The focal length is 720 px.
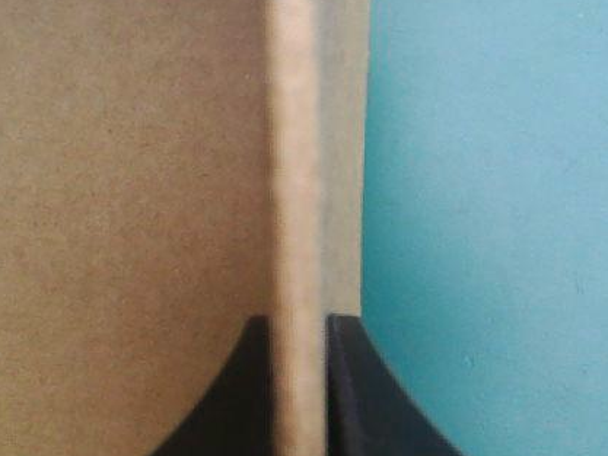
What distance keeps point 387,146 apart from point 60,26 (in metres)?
0.143

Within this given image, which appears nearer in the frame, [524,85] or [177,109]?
[177,109]

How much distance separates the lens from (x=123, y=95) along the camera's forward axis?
0.552ft

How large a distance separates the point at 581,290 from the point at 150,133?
17.5cm

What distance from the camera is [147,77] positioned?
166 millimetres

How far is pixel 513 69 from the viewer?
0.890 ft

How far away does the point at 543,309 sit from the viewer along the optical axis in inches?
10.59

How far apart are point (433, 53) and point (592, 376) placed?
0.434 feet

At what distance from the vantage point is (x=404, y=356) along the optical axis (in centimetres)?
27.5

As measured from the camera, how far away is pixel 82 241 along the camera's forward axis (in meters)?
0.178

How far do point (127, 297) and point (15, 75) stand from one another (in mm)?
60

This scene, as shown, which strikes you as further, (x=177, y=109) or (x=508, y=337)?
(x=508, y=337)

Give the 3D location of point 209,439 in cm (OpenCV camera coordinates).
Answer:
(-1.1, 2.4, 8.3)

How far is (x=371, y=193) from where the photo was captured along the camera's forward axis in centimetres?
27.7

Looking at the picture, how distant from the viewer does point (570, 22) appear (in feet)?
0.882

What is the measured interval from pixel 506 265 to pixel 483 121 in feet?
0.180

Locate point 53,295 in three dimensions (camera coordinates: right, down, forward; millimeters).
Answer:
(-63, 17, 182)

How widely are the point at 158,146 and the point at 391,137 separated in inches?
5.04

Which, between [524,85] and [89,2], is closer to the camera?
[89,2]

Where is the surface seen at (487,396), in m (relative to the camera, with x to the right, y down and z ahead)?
(0.067, 0.062, 0.271)

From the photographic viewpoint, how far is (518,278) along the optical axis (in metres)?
0.270
